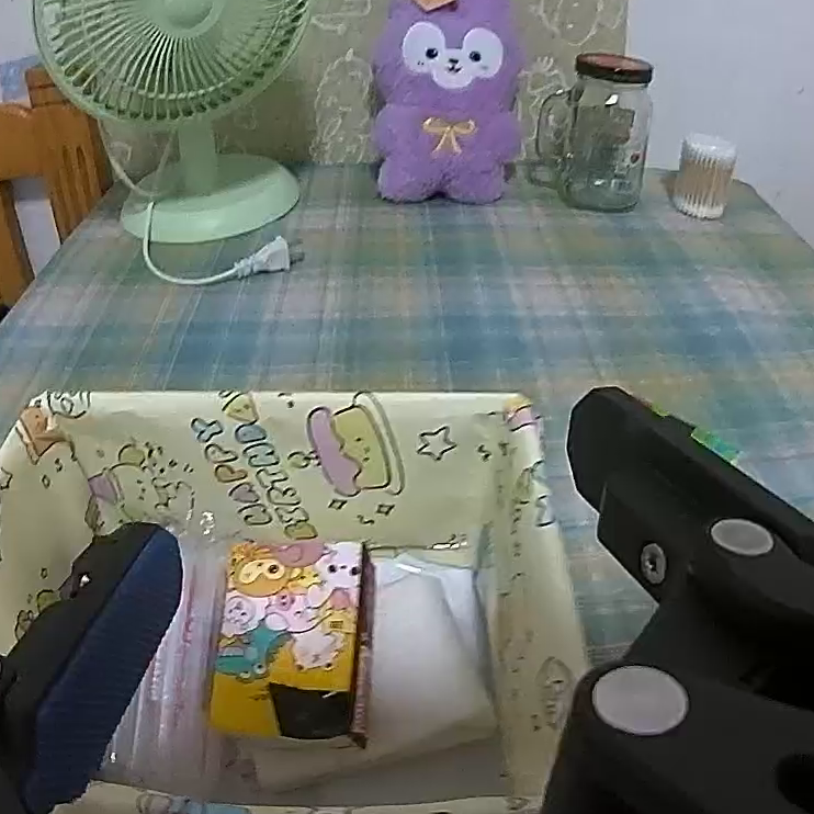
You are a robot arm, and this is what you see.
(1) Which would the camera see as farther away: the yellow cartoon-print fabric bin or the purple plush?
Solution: Farther: the purple plush
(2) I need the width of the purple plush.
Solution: Around 12.8 centimeters across.
